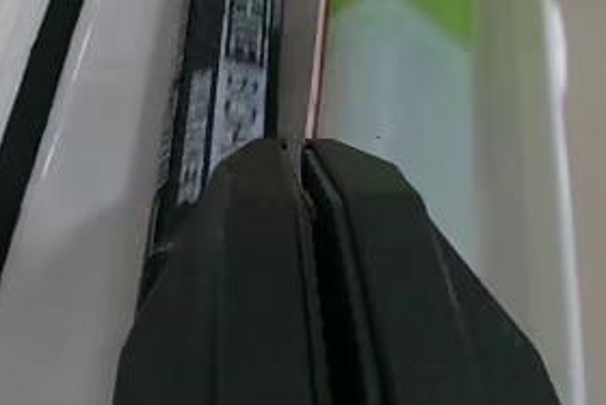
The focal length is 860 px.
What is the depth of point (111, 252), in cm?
13.3
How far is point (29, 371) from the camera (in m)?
0.12
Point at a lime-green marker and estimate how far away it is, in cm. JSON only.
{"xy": [399, 40], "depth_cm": 12.6}
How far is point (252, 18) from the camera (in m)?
0.14
